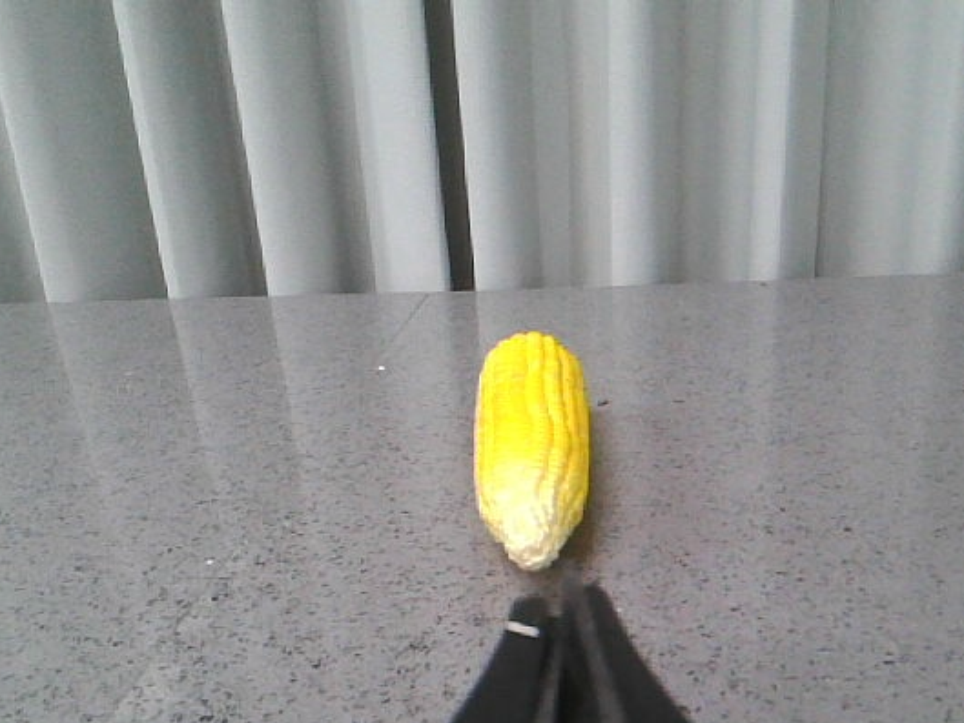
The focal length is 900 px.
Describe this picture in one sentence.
A yellow ear of corn lies on a speckled grey surface in front of a pale pleated curtain, with the dark tips of a gripper at the bottom edge.

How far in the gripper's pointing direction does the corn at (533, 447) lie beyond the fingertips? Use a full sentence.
The forward distance from the fingertips along the tool axis to the corn at (533, 447) is 20.5 cm.

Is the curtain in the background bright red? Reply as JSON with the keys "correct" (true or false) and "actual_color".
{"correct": false, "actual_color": "light grey"}

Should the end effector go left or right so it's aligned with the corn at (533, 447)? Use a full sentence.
In this image, the corn at (533, 447) sits on the gripper's left.

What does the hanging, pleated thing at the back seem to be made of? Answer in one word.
Fabric

